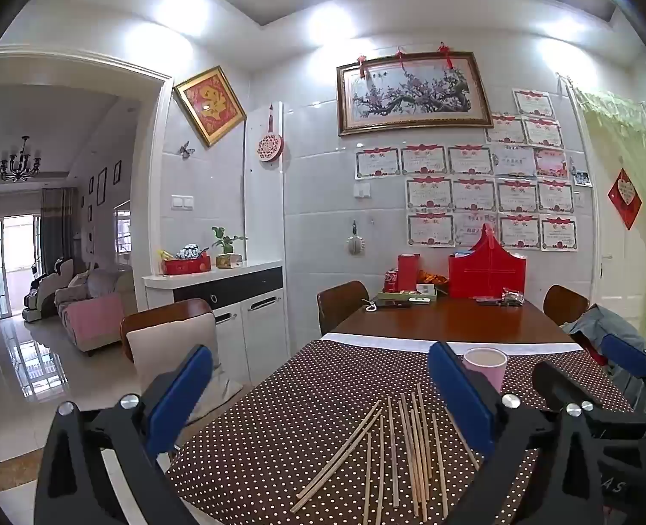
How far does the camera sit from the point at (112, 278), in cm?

243

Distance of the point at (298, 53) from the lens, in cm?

162

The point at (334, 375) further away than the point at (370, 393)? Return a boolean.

True

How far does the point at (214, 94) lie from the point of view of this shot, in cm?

150

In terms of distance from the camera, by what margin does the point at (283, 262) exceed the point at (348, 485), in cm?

158

